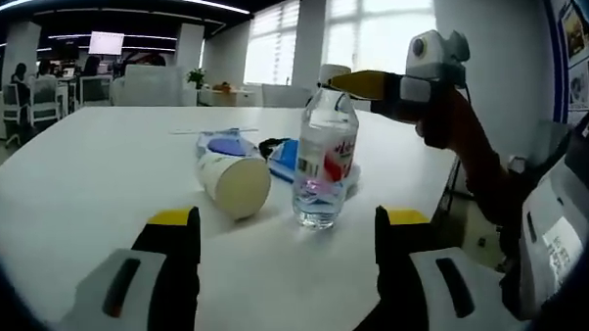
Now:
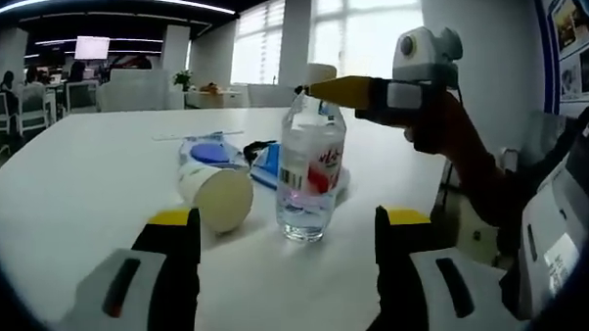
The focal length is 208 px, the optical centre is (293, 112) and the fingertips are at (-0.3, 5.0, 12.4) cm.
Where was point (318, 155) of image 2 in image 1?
[333, 146]
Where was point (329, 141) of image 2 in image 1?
[343, 134]
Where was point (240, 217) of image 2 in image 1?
[257, 205]
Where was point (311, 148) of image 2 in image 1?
[327, 139]
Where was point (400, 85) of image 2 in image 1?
[412, 80]
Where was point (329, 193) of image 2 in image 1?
[341, 182]
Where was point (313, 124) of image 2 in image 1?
[329, 120]
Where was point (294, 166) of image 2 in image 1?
[312, 156]
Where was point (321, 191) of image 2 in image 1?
[335, 179]
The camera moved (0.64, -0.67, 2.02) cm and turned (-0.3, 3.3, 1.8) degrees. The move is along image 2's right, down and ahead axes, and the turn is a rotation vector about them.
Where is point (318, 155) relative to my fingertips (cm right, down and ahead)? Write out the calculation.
Same point in image 1: (333, 146)
Lens distortion: small
With the camera's turn undone = (333, 146) rotated by (0.3, -3.3, -1.8) degrees = (322, 143)
Parallax in y = 143 - 155 = -12 px
Pixels from centre = 143 - 112 = 31 px
Depth = (focal length · move down - pixels from centre · move ahead) / parallax = (208 · (-0.67) - 31 · 2.02) / (-12) = (-139.36 - 62.62) / (-12) = -201.98 / (-12) = 16.8 cm
Right of the camera ≈ 2.1 cm
Down from the camera ≈ 3.6 cm
Offset = (right, down, depth) - fingertips = (2.1, 3.6, 16.8) - (-0.3, 5.0, 12.4) = (2.4, -1.4, 4.4) cm
Is that point where the fingertips would close? no
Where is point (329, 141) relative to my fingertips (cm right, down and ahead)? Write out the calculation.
Same point in image 1: (343, 134)
Lens distortion: small
With the camera's turn undone = (343, 134) rotated by (0.3, -3.3, -1.8) degrees = (331, 131)
Parallax in y = 131 - 141 = -10 px
Pixels from centre = 131 - 112 = 19 px
Depth = (focal length · move down - pixels from centre · move ahead) / parallax = (208 · (-0.67) - 19 · 2.02) / (-10) = (-139.36 - 38.38) / (-10) = -177.74 / (-10) = 17.8 cm
Right of the camera = (x - centre x) · depth / focal length = (329 - 293) · 17.8 / 208 = 3.1 cm
Down from the camera = (y - centre y) · depth / focal length = (141 - 112) · 17.8 / 208 = 2.5 cm
Offset = (right, down, depth) - fingertips = (3.1, 2.5, 17.8) - (-0.3, 5.0, 12.4) = (3.4, -2.5, 5.4) cm
Is that point where the fingertips would close? no
